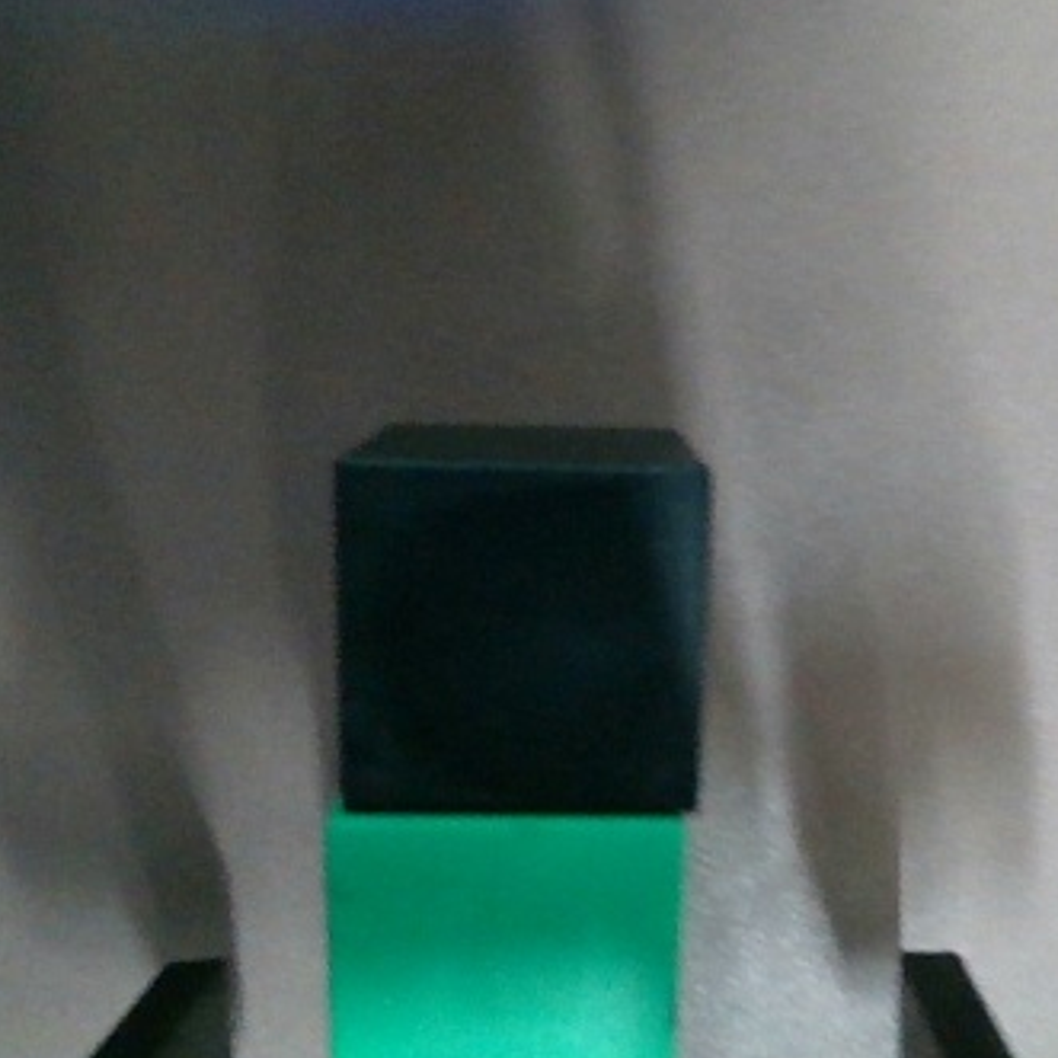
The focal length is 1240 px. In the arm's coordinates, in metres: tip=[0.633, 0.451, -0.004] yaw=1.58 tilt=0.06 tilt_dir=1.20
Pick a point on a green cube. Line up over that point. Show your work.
Green cube: pixel (503, 979)
Where the gripper would land: (565, 985)
Gap right in the picture ≈ -0.006 m
Gap up in the picture ≈ 0.019 m
Picture right, in the arm's axes = (cos(yaw), sin(yaw)) = (cos(1.58), sin(1.58)) = (-0.009, 1.000)
Picture up, in the arm's axes = (-sin(yaw), cos(yaw)) = (-1.000, -0.009)
Move = gap right × picture right + gap up × picture up = -0.006 × (-0.009, 1.000) + 0.019 × (-1.000, -0.009) = (-0.019, -0.006) m
New position = tip + move = (0.633, 0.451) + (-0.019, -0.006) = (0.614, 0.445) m
Length of the move = √((-0.019)² + (-0.006)²) = 0.01992 m
Lined up to begin with (within 0.02 m)? 0.01992 < 0.02, so yes
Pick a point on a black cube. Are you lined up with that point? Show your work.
Black cube: pixel (522, 612)
Where the gripper would land: (565, 985)
Gap right in the picture ≈ -0.002 m
Gap up in the picture ≈ 0.058 m
Picture right, in the arm's axes = (cos(yaw), sin(yaw)) = (cos(1.58), sin(1.58)) = (-0.009, 1.000)
Picture up, in the arm's axes = (-sin(yaw), cos(yaw)) = (-1.000, -0.009)
Move = gap right × picture right + gap up × picture up = -0.002 × (-0.009, 1.000) + 0.058 × (-1.000, -0.009) = (-0.058, -0.003) m
New position = tip + move = (0.633, 0.451) + (-0.058, -0.003) = (0.575, 0.448) m
Length of the move = √((-0.058)² + (-0.003)²) = 0.058 m
Lined up (within 0.02 m)? 0.058 ≥ 0.02, so no
